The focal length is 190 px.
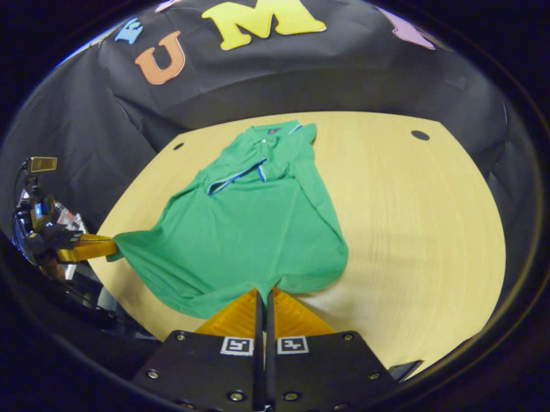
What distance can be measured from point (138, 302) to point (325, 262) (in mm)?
330

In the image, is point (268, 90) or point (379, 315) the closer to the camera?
point (379, 315)

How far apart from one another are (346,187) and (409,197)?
11.1cm

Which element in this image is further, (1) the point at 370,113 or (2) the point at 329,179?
(1) the point at 370,113

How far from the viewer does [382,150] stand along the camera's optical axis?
322 millimetres

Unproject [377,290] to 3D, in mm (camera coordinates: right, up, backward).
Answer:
(123, -111, -170)

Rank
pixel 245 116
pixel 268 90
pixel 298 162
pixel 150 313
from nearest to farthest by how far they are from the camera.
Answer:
pixel 150 313
pixel 298 162
pixel 268 90
pixel 245 116

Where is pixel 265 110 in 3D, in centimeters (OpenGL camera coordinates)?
(-2.8, 38.6, -56.9)

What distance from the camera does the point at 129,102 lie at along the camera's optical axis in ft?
1.824

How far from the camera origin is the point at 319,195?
0.917ft

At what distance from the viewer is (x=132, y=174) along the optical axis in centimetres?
77.5

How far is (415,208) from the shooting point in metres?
0.220

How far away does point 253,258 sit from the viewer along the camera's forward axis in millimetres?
239

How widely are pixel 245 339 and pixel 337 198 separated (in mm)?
252

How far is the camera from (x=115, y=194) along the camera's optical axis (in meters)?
0.793

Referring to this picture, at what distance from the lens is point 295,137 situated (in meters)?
0.406

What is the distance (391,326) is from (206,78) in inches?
33.23
